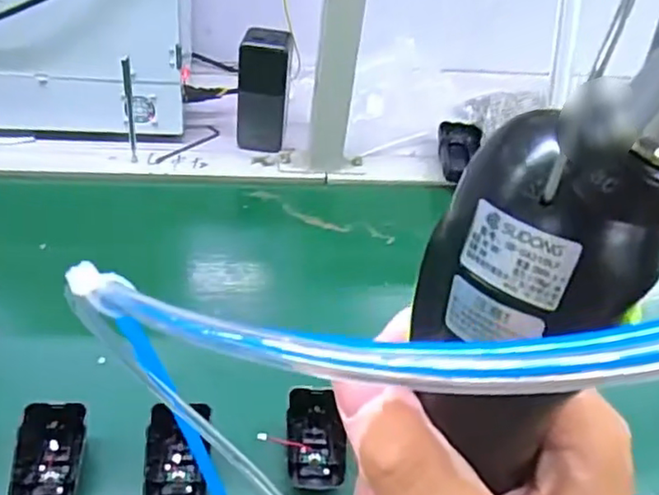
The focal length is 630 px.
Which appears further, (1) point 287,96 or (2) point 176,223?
(1) point 287,96

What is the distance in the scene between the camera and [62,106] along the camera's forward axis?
67.4cm

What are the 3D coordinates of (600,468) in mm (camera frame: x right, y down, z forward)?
(75, 61, 182)

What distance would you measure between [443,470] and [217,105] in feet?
2.32

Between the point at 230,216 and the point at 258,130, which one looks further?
the point at 258,130

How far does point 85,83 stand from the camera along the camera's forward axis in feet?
2.19

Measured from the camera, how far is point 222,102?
0.81 m

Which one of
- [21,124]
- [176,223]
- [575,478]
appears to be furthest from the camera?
[21,124]

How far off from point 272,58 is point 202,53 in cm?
24.8

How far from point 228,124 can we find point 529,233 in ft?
2.24

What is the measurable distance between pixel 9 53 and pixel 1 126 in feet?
0.28

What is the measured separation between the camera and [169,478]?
42.6 cm

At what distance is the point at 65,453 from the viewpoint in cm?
42.9

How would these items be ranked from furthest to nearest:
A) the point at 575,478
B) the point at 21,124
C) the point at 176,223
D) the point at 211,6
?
the point at 211,6
the point at 21,124
the point at 176,223
the point at 575,478

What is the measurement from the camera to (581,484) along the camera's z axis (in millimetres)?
178

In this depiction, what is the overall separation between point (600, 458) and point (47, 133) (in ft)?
2.26

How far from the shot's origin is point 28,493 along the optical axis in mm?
405

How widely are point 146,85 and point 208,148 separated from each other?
10.1 cm

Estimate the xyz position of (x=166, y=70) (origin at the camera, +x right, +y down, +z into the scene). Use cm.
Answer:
(-17.6, -19.0, 67.3)

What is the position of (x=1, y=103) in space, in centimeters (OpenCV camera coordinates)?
(-35.8, -15.7, 66.9)

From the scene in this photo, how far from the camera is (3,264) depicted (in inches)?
24.84

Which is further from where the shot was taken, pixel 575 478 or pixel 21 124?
pixel 21 124

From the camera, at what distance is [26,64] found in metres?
0.65
